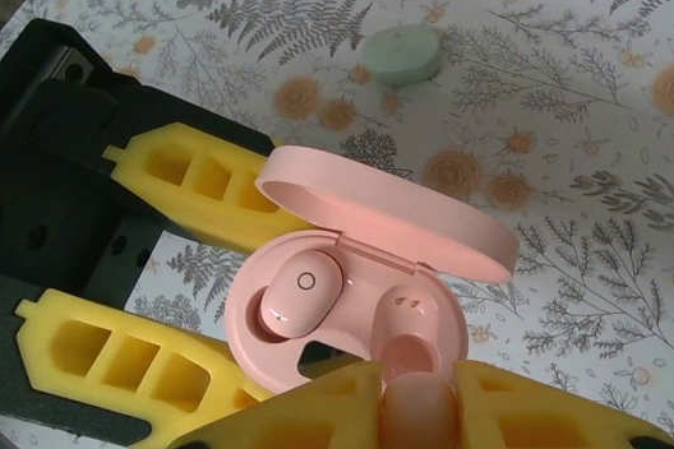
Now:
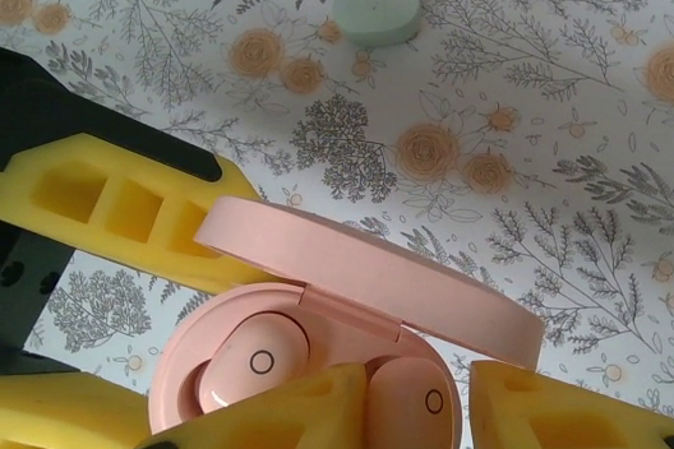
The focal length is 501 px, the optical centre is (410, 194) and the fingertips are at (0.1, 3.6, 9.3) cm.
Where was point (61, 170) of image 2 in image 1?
[162, 149]
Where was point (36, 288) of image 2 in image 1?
[133, 261]
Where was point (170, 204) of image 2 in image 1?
[237, 173]
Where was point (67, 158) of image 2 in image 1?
[166, 140]
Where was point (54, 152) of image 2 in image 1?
[158, 135]
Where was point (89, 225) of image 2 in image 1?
[182, 187]
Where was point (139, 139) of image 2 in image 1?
[215, 127]
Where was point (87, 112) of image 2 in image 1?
[179, 108]
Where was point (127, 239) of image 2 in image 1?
[208, 197]
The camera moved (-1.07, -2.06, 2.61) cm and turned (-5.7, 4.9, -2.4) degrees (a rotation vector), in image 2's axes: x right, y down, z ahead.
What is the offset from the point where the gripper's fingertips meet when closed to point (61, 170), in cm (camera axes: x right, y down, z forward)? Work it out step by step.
Same point in image 1: (162, 149)
Lens distortion: small
Without the rotation = (162, 149) rotated by (5.7, -4.9, 2.4) degrees = (105, 83)
Parallax in y = 83 − 170 = -87 px
Pixels from centre = 83 − 194 = -111 px
Depth = (focal length × move down − pixels from centre × move ahead) / parallax = (501 × (-2.06) − (-111) × 2.61) / (-87) = (-1032.06 − (-289.71)) / (-87) = -742.35 / (-87) = 8.5 cm
Right of the camera = (x − centre x) × depth / focal length = (61 − 410) × 8.5 / 501 = -5.9 cm
Down from the camera = (y − centre y) × depth / focal length = (170 − 194) × 8.5 / 501 = -0.4 cm
Offset = (right, down, depth) − fingertips = (-5.9, -0.4, 8.5) − (0.1, 3.6, 9.3) = (-6.0, -4.0, -0.8) cm
Between the fingers? no
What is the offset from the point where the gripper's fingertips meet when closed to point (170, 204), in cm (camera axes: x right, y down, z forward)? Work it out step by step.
Same point in image 1: (237, 173)
Lens distortion: small
Without the rotation = (237, 173) rotated by (5.7, -4.9, 2.4) degrees = (188, 113)
Parallax in y = 113 − 204 = -91 px
Pixels from centre = 113 − 194 = -81 px
Depth = (focal length × move down − pixels from centre × move ahead) / parallax = (501 × (-2.06) − (-81) × 2.61) / (-91) = (-1032.06 − (-211.41)) / (-91) = -820.65 / (-91) = 9.0 cm
Right of the camera = (x − centre x) × depth / focal length = (170 − 410) × 9.0 / 501 = -4.3 cm
Down from the camera = (y − centre y) × depth / focal length = (204 − 194) × 9.0 / 501 = 0.2 cm
Offset = (right, down, depth) − fingertips = (-4.3, 0.2, 9.0) − (0.1, 3.6, 9.3) = (-4.4, -3.4, -0.3) cm
Between the fingers? no
